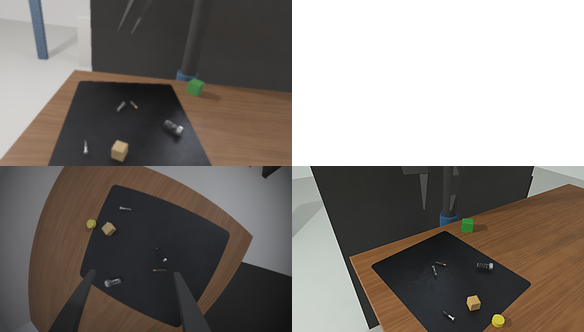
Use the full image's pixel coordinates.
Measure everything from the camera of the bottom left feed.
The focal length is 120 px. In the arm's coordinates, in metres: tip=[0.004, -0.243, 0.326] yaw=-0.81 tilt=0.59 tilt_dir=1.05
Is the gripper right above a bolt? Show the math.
Bolt: at (124, 208)
Spot straight below the gripper: (157, 252)
Offset right in the picture ≈ -0.099 m
Offset up in the picture ≈ 0.128 m
Picture right, in the arm's axes = (cos(yaw), sin(yaw)) = (cos(-0.81), sin(-0.81)) = (0.689, -0.724)
Picture up, in the arm's axes = (-sin(yaw), cos(yaw)) = (0.724, 0.689)
Move = offset right × picture right + offset up × picture up = -0.099 × (0.689, -0.724) + 0.128 × (0.724, 0.689) = (0.024, 0.160) m
New position = tip + move = (0.004, -0.243) + (0.024, 0.160) = (0.028, -0.083) m
Distance to move = √(0.024² + 0.160²) = 0.162 m
Lined up (within 0.02 m)? 0.162 ≥ 0.02, so no
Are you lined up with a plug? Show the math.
Plug: at (160, 270)
Spot straight below the gripper: (157, 252)
Offset right in the picture ≈ 0.010 m
Offset up in the picture ≈ -0.050 m
Picture right, in the arm's axes = (cos(yaw), sin(yaw)) = (cos(-0.81), sin(-0.81)) = (0.689, -0.724)
Picture up, in the arm's axes = (-sin(yaw), cos(yaw)) = (0.724, 0.689)
Move = offset right × picture right + offset up × picture up = 0.010 × (0.689, -0.724) + (-0.050) × (0.724, 0.689) = (-0.029, -0.042) m
New position = tip + move = (0.004, -0.243) + (-0.029, -0.042) = (-0.025, -0.285) m
Distance to move = √((-0.029)² + (-0.042)²) = 0.051 m
Lined up (within 0.02 m)? 0.051 ≥ 0.02, so no
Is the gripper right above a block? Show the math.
Block: at (108, 229)
Spot straight below the gripper: (157, 252)
Offset right in the picture ≈ -0.141 m
Offset up in the picture ≈ 0.064 m
Picture right, in the arm's axes = (cos(yaw), sin(yaw)) = (cos(-0.81), sin(-0.81)) = (0.689, -0.724)
Picture up, in the arm's axes = (-sin(yaw), cos(yaw)) = (0.724, 0.689)
Move = offset right × picture right + offset up × picture up = -0.141 × (0.689, -0.724) + 0.064 × (0.724, 0.689) = (-0.051, 0.146) m
New position = tip + move = (0.004, -0.243) + (-0.051, 0.146) = (-0.047, -0.097) m
Distance to move = √((-0.051)² + 0.146²) = 0.155 m
Lined up (within 0.02 m)? 0.155 ≥ 0.02, so no
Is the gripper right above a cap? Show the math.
Cap: at (91, 223)
Spot straight below the gripper: (157, 252)
Offset right in the picture ≈ -0.216 m
Offset up in the picture ≈ 0.085 m
Picture right, in the arm's axes = (cos(yaw), sin(yaw)) = (cos(-0.81), sin(-0.81)) = (0.689, -0.724)
Picture up, in the arm's axes = (-sin(yaw), cos(yaw)) = (0.724, 0.689)
Move = offset right × picture right + offset up × picture up = -0.216 × (0.689, -0.724) + 0.085 × (0.724, 0.689) = (-0.087, 0.215) m
New position = tip + move = (0.004, -0.243) + (-0.087, 0.215) = (-0.083, -0.028) m
Distance to move = √((-0.087)² + 0.215²) = 0.232 m
Lined up (within 0.02 m)? 0.232 ≥ 0.02, so no
